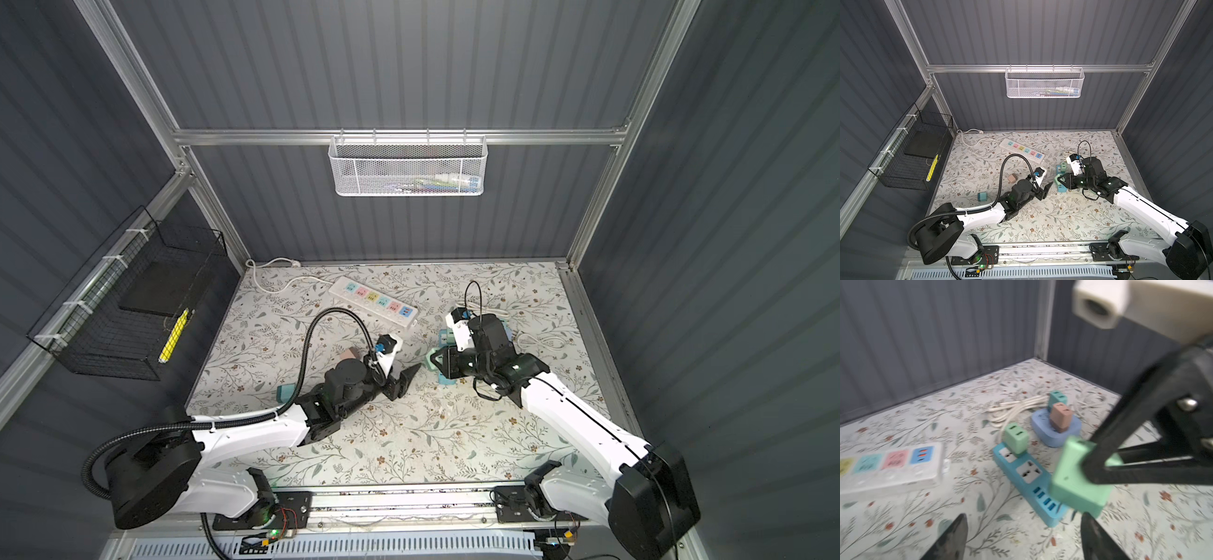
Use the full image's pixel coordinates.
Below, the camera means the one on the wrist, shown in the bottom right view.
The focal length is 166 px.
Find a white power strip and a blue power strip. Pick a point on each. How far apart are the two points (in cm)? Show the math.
White power strip: pixel (863, 474), depth ~ 26.5 cm
Blue power strip: pixel (1030, 482), depth ~ 26.7 cm
Gap in the image plane ~ 26.7 cm
Depth gap = 26.7 - 26.5 = 0.2 cm
Straight-line distance = sqrt(gap in the image plane**2 + depth gap**2) = sqrt(26.7**2 + 0.2**2) = 26.7 cm
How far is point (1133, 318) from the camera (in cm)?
11.0
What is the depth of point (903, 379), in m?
0.464
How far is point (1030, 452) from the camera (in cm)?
35.1
